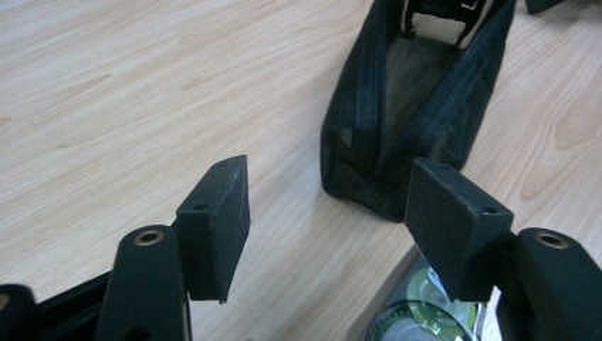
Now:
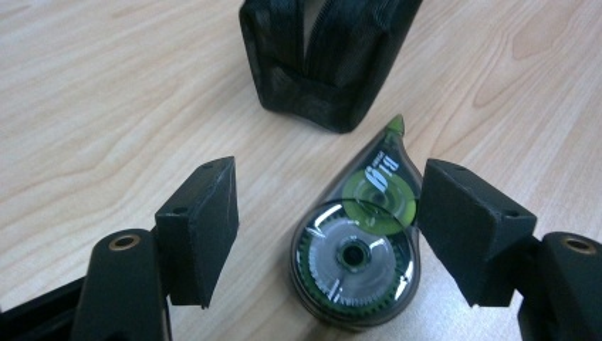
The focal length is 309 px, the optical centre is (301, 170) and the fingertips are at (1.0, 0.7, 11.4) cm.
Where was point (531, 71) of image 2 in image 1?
[576, 162]
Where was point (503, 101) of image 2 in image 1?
[550, 194]
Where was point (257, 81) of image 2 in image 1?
[324, 171]
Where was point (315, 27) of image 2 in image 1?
[393, 147]
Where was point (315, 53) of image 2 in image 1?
[389, 166]
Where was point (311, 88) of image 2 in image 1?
[374, 185]
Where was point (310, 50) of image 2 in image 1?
[385, 163]
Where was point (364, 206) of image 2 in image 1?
[428, 309]
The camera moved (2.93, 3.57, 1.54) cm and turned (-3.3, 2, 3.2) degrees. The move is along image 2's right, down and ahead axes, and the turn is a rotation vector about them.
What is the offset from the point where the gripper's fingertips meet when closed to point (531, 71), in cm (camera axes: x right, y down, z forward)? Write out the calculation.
Match in image 1: (576, 162)
Lens distortion: small
Corrected for the turn = (576, 162) rotated by (3.3, -2, -3.2) degrees = (557, 130)
Shift in y = 130 - 71 = 59 px
Pixels from centre = 130 - 170 = -40 px
Depth = (focal length × move down - pixels from centre × move ahead) / shift = (309 × 3.57 - (-40) × 1.54) / 59 = (1103.13 - (-61.6)) / 59 = 1164.73 / 59 = 19.7 cm
Right of the camera ≈ 14.9 cm
Down from the camera ≈ -6.4 cm
Offset = (right, down, depth) - fingertips = (14.9, -6.4, 19.7) - (1.0, 0.7, 11.4) = (13.9, -7.1, 8.3) cm
Between the fingers? no
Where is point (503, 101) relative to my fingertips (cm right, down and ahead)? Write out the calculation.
Match in image 1: (550, 194)
Lens distortion: small
Corrected for the turn = (550, 194) rotated by (3.3, -2, -3.2) degrees = (533, 163)
Shift in y = 163 - 101 = 62 px
Pixels from centre = 163 - 170 = -7 px
Depth = (focal length × move down - pixels from centre × move ahead) / shift = (309 × 3.57 - (-7) × 1.54) / 62 = (1103.13 - (-10.78)) / 62 = 1113.91 / 62 = 18.0 cm
Right of the camera = (x - centre x) × depth / focal length = (503 - 301) × 18.0 / 309 = 11.8 cm
Down from the camera = (y - centre y) × depth / focal length = (101 - 170) × 18.0 / 309 = -4.0 cm
Offset = (right, down, depth) - fingertips = (11.8, -4.0, 18.0) - (1.0, 0.7, 11.4) = (10.8, -4.7, 6.6) cm
Between the fingers? no
